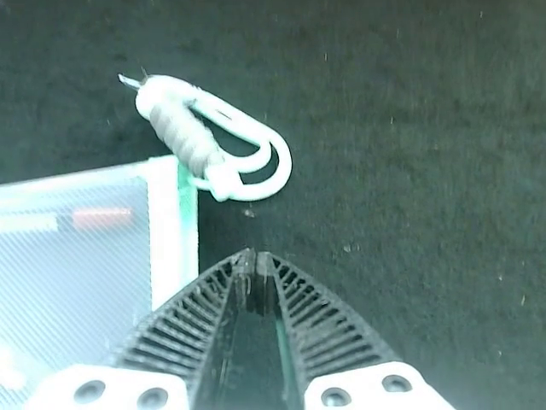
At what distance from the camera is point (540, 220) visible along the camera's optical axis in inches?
6.62

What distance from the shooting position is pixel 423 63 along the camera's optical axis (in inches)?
8.23

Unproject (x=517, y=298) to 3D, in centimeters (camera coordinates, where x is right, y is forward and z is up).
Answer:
(10.1, 15.7, -4.0)

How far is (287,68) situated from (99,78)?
107 mm

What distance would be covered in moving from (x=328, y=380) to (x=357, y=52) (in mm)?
189

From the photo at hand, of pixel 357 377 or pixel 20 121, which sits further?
pixel 20 121

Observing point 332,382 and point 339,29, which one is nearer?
point 332,382

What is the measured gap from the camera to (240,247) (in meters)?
0.179

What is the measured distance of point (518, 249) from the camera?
0.539 feet

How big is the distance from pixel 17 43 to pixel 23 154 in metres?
0.082

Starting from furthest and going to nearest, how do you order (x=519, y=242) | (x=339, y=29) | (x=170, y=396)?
(x=339, y=29) > (x=519, y=242) > (x=170, y=396)

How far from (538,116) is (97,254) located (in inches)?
8.64

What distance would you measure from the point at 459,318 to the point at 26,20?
0.293 m

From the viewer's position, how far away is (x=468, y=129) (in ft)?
0.623

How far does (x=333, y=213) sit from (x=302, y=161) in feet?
0.104

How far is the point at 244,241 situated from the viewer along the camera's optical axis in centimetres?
18.0

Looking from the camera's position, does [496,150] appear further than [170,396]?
Yes

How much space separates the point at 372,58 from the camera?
0.215 m

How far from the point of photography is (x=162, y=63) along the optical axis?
22.4 centimetres

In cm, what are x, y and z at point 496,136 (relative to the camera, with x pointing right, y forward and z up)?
(10.9, 18.7, 3.0)

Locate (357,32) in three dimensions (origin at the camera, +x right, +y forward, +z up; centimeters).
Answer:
(5.2, 22.4, 9.6)

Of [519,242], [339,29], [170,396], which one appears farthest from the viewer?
[339,29]

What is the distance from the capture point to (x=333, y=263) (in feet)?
0.563
